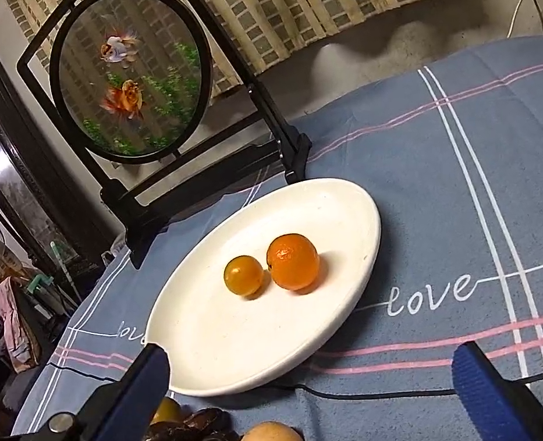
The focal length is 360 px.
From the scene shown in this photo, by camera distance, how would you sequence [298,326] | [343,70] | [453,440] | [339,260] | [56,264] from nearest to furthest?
[453,440] → [298,326] → [339,260] → [343,70] → [56,264]

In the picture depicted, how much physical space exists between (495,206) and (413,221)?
0.072 metres

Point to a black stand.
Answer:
(128, 70)

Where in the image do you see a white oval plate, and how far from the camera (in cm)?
[224,349], 29.8 cm

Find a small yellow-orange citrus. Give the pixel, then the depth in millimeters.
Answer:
(243, 275), 317 millimeters

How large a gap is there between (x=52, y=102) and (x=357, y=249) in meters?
0.596

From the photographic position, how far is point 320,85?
3.578 feet

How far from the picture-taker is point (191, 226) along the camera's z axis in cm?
59.3

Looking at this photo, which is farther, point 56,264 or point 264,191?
point 56,264

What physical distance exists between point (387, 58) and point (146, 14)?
0.780m

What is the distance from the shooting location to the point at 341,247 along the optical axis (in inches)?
12.10

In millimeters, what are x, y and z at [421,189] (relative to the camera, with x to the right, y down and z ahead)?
(134, -29, 302)

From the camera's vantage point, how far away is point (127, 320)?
1.450 ft

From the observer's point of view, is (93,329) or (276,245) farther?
(93,329)

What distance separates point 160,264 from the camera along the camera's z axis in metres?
0.535

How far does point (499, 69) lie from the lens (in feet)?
1.238

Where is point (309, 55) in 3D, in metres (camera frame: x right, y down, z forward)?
(0.107, -0.521, 1.038)

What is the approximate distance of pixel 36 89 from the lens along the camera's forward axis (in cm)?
52.5

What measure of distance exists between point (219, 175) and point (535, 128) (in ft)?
1.476

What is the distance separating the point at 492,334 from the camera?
165 mm
